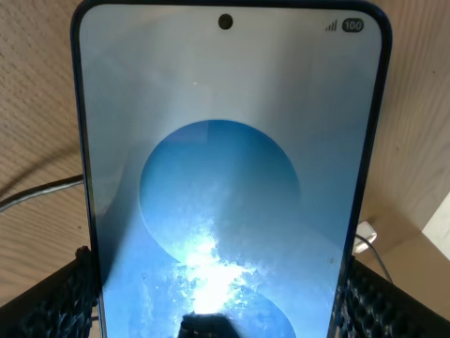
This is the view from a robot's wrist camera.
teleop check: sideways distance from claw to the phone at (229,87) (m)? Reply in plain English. Approximately 0.004 meters to the right.
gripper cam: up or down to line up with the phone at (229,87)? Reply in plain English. Go up to aim at the phone at (229,87).
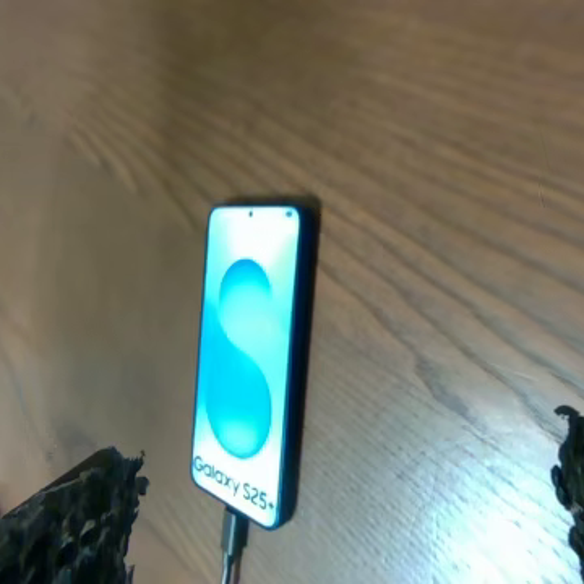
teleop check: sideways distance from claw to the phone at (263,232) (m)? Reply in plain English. Approximately 0.032 meters to the left.
